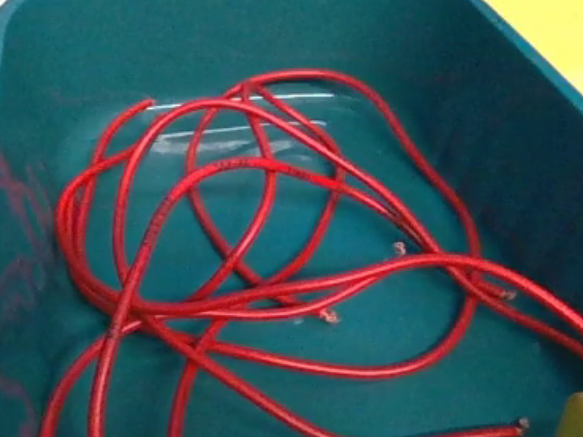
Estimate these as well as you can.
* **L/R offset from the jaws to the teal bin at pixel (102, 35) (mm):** left: 54
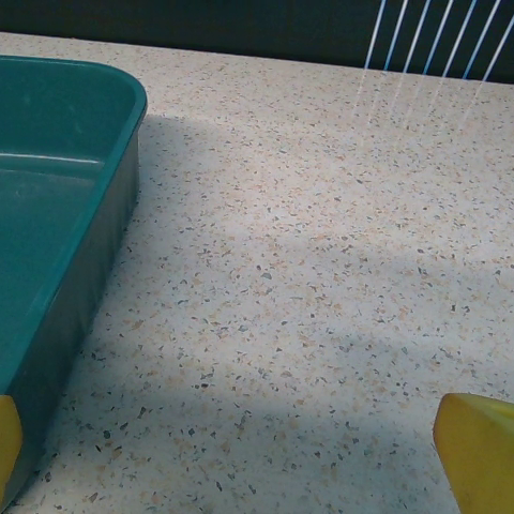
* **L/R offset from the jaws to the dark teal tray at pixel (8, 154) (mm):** left: 141
